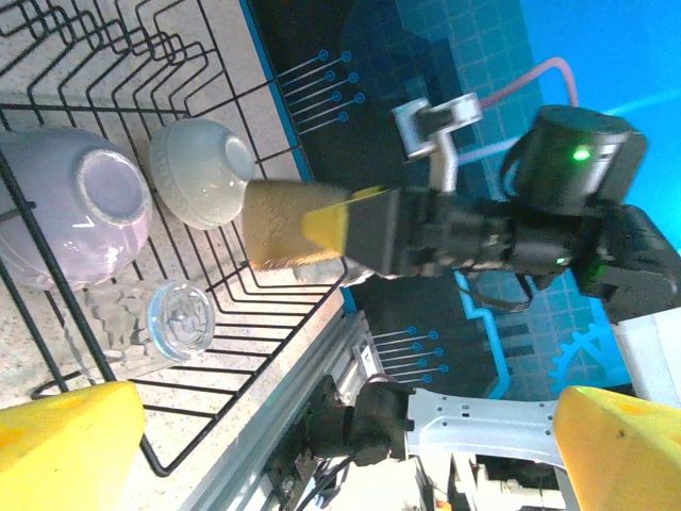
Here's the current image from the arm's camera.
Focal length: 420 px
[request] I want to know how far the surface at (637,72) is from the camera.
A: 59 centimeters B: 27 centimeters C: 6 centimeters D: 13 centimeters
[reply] A
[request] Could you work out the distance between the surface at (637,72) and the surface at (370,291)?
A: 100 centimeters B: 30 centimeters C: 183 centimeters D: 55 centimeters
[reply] D
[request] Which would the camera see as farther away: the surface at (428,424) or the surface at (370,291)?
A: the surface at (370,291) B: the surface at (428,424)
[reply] A
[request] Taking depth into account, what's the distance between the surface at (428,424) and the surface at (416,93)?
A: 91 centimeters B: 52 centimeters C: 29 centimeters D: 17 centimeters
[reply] B
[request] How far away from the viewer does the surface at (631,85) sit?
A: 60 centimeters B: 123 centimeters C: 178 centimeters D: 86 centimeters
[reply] A
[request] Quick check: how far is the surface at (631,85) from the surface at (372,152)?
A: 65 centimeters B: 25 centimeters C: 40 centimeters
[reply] C
